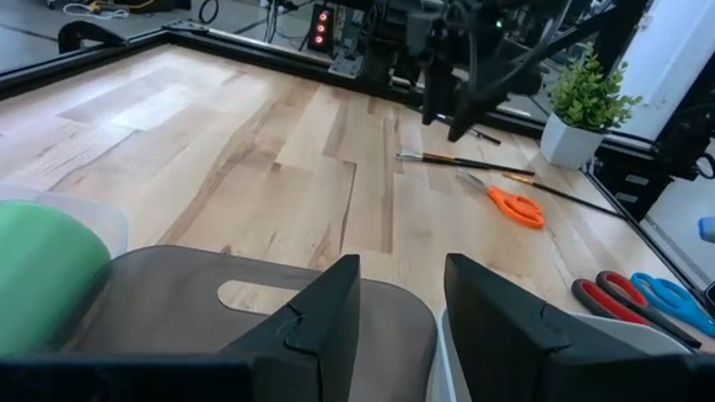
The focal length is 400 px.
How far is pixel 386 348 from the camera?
25.5cm

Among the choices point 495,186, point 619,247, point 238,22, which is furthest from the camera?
point 238,22

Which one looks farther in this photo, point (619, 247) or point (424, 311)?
point (619, 247)

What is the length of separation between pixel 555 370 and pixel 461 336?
0.038 metres

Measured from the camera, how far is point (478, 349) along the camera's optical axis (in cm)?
8.3

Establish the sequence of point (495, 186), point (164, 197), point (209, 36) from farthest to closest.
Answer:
point (209, 36) > point (495, 186) > point (164, 197)

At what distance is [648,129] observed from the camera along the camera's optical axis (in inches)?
133.81

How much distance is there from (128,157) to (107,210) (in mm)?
85

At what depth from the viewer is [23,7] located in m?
3.464

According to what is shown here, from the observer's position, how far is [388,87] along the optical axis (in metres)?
0.705

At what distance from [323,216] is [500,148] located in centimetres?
38.5

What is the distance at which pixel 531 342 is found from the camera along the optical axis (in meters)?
0.062

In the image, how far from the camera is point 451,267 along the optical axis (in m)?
0.100

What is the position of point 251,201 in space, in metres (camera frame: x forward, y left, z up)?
(0.359, 0.095, 0.000)

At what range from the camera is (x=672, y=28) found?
10.013ft

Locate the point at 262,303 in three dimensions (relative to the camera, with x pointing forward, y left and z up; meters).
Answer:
(0.265, 0.063, -0.067)

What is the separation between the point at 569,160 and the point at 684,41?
11.643 ft

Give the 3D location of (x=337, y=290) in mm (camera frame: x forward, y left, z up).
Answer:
(81, 4, -18)

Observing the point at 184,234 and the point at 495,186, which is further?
the point at 495,186

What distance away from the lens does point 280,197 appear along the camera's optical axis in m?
0.375

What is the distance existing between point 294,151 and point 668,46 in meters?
3.891

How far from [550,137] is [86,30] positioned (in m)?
0.698

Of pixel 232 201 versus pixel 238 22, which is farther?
pixel 238 22
